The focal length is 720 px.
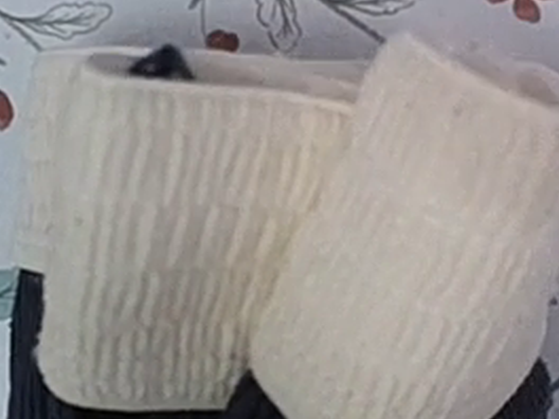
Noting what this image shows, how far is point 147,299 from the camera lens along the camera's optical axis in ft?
0.254

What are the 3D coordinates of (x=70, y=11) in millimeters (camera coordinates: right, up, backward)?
(-38, 37, -126)

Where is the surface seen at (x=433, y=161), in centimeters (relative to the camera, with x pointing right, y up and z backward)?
(1.5, 0.5, -7.1)

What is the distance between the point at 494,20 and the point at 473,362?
0.066 meters

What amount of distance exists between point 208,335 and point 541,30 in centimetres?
7.6

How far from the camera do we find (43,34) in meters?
0.127

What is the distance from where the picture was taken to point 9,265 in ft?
0.412

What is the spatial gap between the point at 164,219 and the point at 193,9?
0.060 metres

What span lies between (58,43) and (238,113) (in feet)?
0.215

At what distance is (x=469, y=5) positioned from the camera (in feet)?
0.379

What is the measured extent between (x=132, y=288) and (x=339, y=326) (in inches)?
0.89

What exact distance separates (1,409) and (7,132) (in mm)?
52

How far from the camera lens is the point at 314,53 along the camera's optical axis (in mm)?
119

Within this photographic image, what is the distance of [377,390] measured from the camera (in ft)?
0.237

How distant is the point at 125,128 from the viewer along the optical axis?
0.072 meters

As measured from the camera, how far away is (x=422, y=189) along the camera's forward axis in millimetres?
71

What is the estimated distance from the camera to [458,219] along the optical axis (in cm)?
7.0

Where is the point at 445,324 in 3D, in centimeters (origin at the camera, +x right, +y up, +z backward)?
(1.7, -1.1, -7.1)
